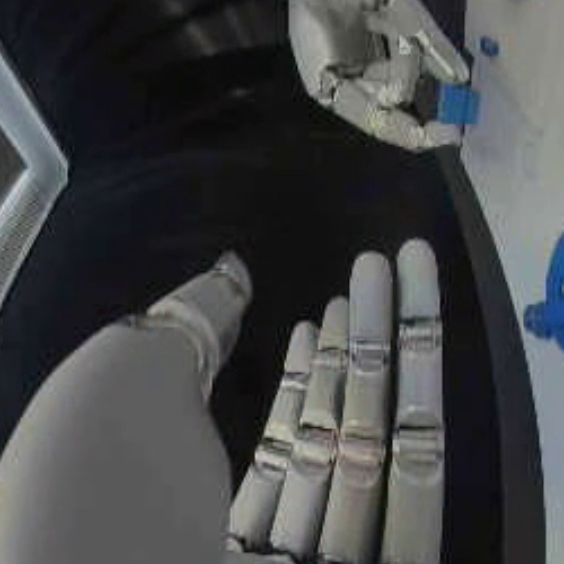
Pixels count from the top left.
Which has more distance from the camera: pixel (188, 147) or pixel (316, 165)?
pixel (188, 147)
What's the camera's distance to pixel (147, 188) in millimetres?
1065 millimetres
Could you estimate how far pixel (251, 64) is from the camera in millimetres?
1127 millimetres
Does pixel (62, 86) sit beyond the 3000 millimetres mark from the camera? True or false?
false
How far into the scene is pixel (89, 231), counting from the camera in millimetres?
1055 millimetres
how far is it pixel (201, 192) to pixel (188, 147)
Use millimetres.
263 millimetres
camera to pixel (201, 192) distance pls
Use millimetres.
959 millimetres
